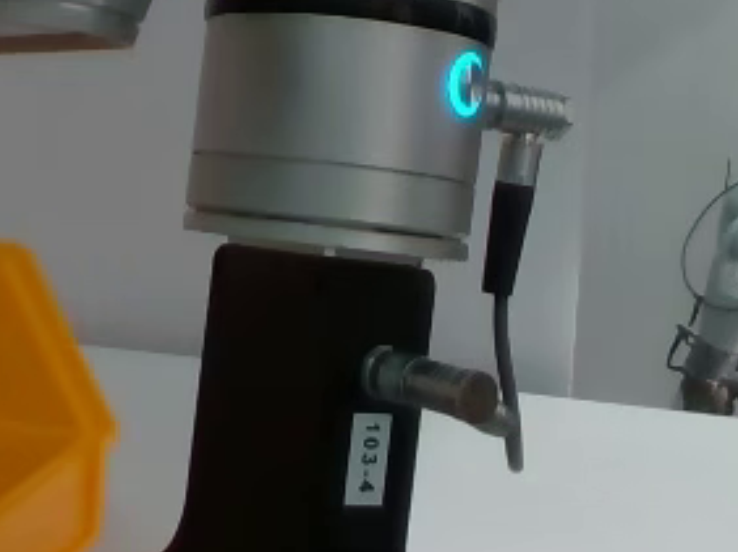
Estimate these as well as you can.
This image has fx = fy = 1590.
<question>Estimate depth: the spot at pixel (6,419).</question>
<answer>Approximately 52 centimeters.</answer>
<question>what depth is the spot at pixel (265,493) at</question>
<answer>About 30 centimeters from the camera.</answer>
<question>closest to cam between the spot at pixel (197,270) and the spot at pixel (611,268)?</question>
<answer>Pretty sure it's the spot at pixel (197,270).</answer>
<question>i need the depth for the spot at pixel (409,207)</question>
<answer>Roughly 29 centimeters from the viewpoint.</answer>
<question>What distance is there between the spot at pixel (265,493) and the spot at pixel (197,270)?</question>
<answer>About 59 centimeters apart.</answer>
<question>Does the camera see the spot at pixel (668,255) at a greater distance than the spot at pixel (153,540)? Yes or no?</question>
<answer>Yes.</answer>
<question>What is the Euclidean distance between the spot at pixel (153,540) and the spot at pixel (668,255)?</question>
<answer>211 centimeters</answer>
